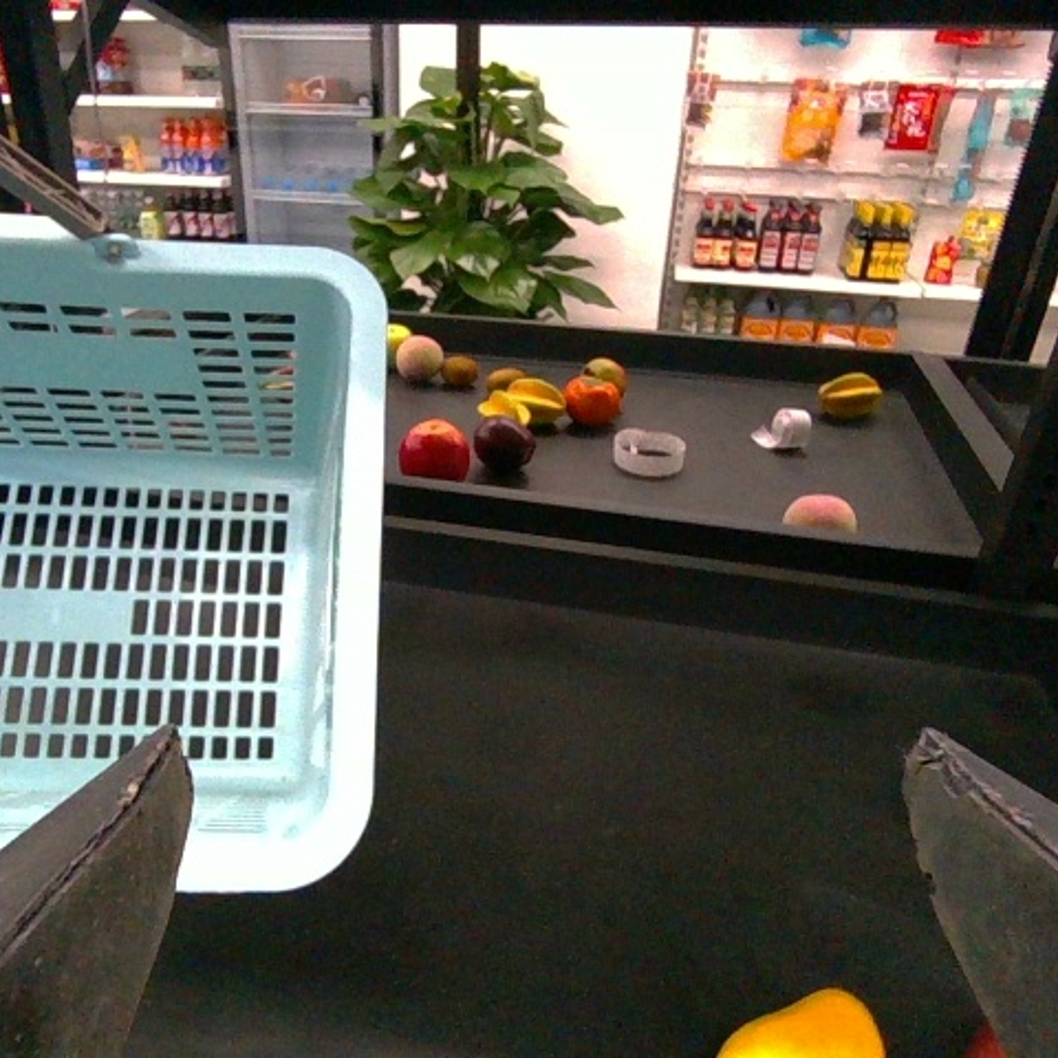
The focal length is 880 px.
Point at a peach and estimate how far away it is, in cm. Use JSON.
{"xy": [821, 512], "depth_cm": 99.3}
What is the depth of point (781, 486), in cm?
114.2
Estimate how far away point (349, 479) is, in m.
0.353
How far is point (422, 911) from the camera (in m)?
0.590
